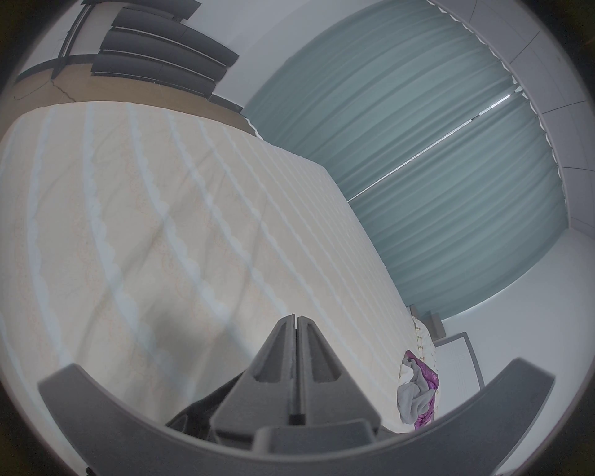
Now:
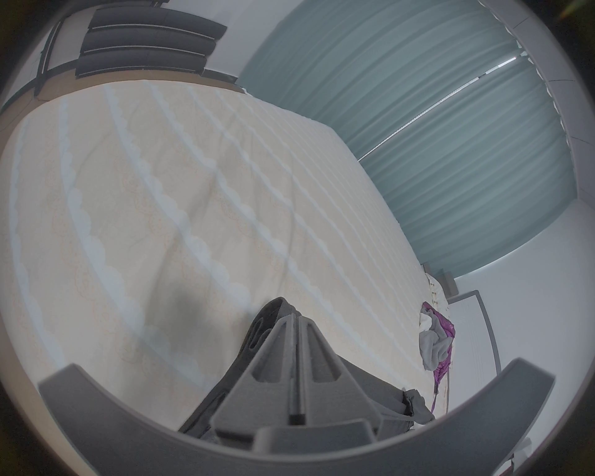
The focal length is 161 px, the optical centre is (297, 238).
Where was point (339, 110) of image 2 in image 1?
[334, 150]
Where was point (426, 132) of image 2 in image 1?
[417, 175]
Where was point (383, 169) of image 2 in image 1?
[372, 210]
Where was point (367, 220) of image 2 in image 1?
[347, 268]
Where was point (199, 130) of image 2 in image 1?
[164, 166]
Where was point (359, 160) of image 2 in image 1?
[348, 200]
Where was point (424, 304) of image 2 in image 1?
[407, 353]
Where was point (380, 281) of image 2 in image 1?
[353, 338]
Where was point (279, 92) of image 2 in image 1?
[279, 127]
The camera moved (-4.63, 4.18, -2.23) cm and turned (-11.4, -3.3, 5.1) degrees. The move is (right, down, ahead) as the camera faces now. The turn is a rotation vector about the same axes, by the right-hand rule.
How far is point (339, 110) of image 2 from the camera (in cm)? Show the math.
Same point in image 1: (334, 150)
Lens distortion: too large to triangulate
Estimated depth ~ 111.6 cm
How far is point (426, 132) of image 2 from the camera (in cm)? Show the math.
Same point in image 1: (417, 175)
Lens distortion: too large to triangulate
Estimated depth ~ 91.0 cm
